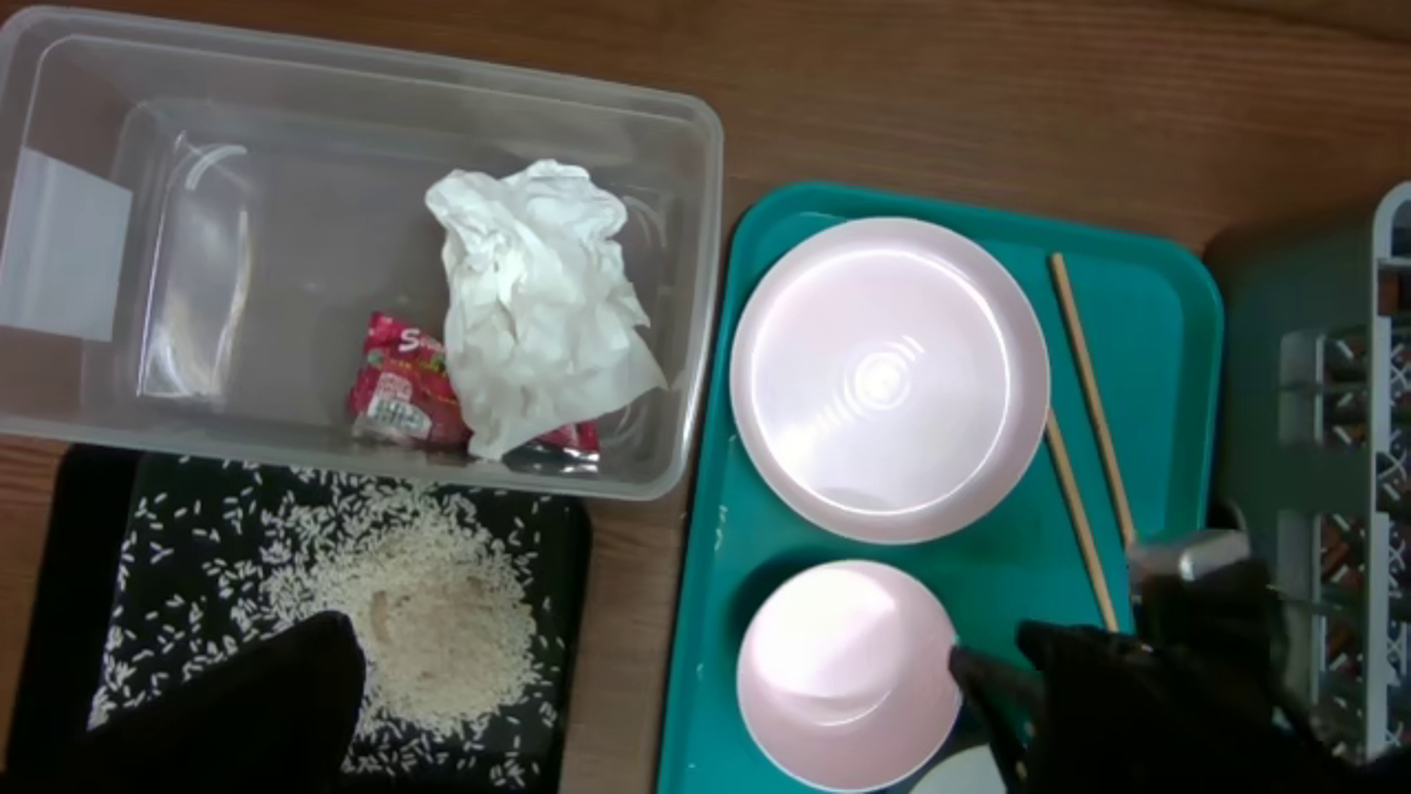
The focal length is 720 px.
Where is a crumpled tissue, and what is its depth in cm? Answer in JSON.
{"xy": [541, 298], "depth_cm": 37.4}
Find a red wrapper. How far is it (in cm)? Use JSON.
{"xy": [395, 402], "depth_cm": 37.5}
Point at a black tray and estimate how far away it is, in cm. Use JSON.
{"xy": [87, 576], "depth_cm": 38.4}
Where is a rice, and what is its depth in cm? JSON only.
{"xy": [431, 618], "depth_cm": 39.6}
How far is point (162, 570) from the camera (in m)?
0.391
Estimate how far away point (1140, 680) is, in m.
0.077
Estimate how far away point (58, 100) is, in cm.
33.6
